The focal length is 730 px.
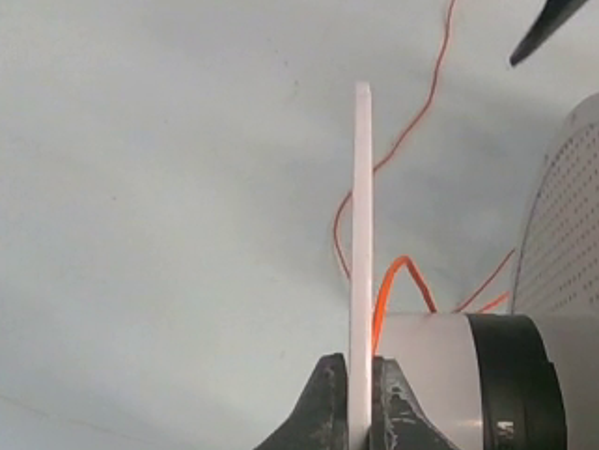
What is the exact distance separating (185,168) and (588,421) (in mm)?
429

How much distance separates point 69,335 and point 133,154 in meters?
0.143

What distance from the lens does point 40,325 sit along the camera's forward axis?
1.670ft

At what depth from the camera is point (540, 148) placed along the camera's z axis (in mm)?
542

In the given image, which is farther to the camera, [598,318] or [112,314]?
[112,314]

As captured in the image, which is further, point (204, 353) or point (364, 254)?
point (204, 353)

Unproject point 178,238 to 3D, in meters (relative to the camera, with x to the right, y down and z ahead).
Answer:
(-0.085, 0.010, 0.530)

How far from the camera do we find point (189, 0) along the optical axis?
61.9 centimetres

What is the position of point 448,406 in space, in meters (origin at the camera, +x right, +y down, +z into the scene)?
(0.035, 0.042, 0.164)

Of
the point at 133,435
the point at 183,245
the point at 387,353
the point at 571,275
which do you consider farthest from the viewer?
the point at 183,245

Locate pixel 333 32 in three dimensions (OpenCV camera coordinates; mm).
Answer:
(28, -153, 598)

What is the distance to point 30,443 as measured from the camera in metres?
0.476

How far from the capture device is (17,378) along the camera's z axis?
1.623 ft

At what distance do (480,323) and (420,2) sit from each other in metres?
0.471

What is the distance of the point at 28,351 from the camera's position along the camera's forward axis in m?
0.502

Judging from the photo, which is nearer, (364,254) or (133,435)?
(364,254)

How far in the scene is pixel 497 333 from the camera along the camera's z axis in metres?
0.181

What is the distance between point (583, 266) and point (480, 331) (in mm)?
34

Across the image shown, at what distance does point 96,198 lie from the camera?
1.797 feet

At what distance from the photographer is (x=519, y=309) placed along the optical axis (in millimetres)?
245

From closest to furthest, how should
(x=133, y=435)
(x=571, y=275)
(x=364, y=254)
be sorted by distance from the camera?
(x=364, y=254)
(x=571, y=275)
(x=133, y=435)

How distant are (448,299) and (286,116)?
18.8 cm

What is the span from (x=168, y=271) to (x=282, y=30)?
0.219 metres
